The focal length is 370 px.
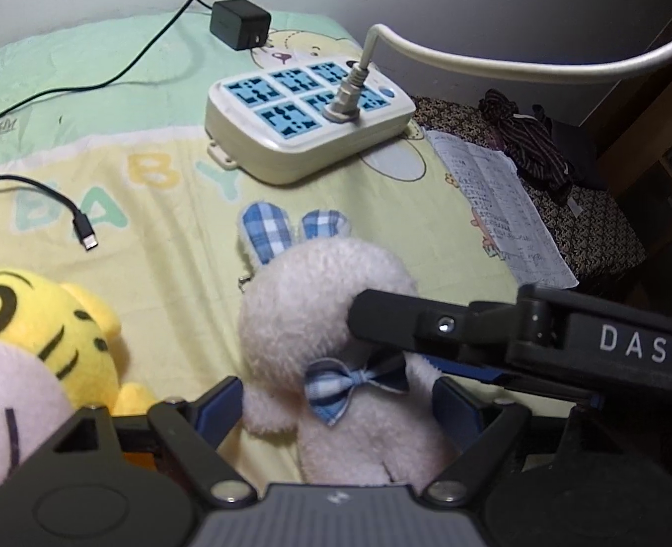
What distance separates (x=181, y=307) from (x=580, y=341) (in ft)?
0.560

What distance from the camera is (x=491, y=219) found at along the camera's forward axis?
0.481m

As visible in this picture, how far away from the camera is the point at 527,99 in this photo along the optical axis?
29.69 inches

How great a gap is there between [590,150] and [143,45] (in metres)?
1.042

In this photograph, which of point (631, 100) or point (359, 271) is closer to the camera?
point (359, 271)

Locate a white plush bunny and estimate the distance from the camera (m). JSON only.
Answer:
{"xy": [325, 301], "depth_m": 0.135}

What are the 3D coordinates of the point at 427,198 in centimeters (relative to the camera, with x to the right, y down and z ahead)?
(7.2, -6.0, 28.4)

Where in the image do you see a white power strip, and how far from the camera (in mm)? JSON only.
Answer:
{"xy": [310, 122], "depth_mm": 233}

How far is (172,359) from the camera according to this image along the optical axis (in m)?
0.161

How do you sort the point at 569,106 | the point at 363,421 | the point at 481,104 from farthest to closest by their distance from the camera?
1. the point at 569,106
2. the point at 481,104
3. the point at 363,421

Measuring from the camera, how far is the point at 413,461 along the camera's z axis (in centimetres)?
13.2

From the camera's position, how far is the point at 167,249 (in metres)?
0.189

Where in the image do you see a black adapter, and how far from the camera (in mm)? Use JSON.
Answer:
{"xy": [241, 25], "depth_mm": 294}

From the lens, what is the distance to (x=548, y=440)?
80mm

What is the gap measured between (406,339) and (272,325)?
0.165 ft

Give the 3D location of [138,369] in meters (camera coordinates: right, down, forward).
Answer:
(-0.094, 0.044, 0.152)

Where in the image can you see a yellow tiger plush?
(22,340)

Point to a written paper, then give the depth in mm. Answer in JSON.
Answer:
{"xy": [499, 201], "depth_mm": 524}

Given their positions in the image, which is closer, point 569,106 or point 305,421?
point 305,421

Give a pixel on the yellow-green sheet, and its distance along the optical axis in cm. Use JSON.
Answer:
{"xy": [166, 271], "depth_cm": 18.2}

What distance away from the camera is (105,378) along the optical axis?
0.104 meters

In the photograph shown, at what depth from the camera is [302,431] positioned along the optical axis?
0.466 feet

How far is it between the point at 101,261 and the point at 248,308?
0.100 metres
